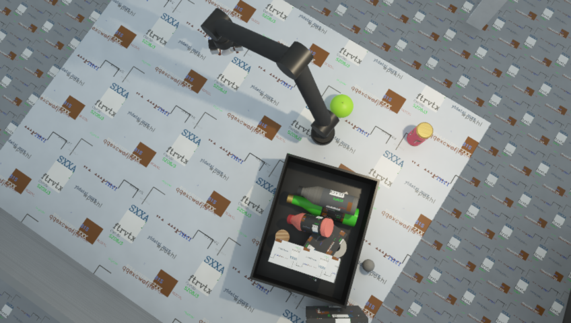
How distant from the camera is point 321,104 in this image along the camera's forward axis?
1.245 meters

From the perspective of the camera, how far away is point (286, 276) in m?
1.471

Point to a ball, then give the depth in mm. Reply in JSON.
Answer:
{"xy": [368, 265], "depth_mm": 1432}

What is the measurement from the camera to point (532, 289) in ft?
7.442

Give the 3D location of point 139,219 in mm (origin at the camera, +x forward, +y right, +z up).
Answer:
(1519, -492, -193)

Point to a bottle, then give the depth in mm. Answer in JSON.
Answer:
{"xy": [330, 199], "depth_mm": 1391}

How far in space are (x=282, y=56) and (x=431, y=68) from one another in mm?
1637

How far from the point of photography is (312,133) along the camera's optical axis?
4.950ft

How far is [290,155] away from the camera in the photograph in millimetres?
1413

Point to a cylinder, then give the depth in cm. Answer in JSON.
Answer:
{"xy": [283, 235], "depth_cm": 144.8}

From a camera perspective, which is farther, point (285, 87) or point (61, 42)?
point (61, 42)

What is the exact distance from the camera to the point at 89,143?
61.58 inches

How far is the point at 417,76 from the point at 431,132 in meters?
1.155

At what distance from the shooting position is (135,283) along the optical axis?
58.52 inches

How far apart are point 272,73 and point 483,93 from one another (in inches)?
54.95

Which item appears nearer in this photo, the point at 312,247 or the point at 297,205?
the point at 312,247

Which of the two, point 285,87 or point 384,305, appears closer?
point 285,87

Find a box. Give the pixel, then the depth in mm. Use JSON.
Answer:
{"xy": [304, 260], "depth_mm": 1313}

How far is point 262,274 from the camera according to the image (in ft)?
4.838

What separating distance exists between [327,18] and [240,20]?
40.70 inches

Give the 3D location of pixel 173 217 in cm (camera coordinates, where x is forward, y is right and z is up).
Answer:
(151.5, -37.6, -18.8)
